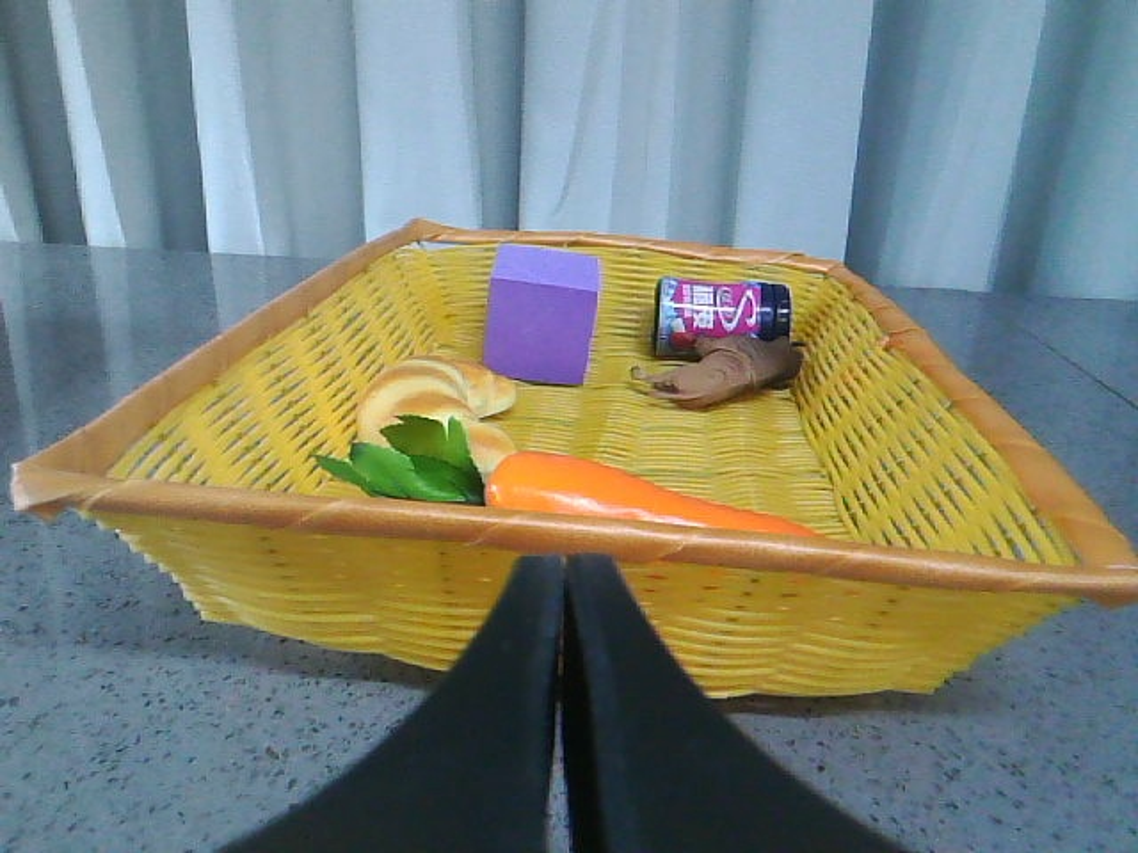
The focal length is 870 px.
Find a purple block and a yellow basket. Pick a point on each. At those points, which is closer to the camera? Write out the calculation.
Purple block: at (543, 288), depth ≈ 46.4 cm
Yellow basket: at (962, 537), depth ≈ 28.7 cm
Comparison: 28.7 < 46.4
Closer: yellow basket
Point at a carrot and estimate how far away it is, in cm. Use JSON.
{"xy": [536, 480], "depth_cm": 30.4}
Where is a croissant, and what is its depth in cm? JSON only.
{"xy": [432, 386], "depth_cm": 37.5}
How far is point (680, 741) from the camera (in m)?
0.069
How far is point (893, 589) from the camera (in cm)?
22.5
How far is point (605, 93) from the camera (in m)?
0.694
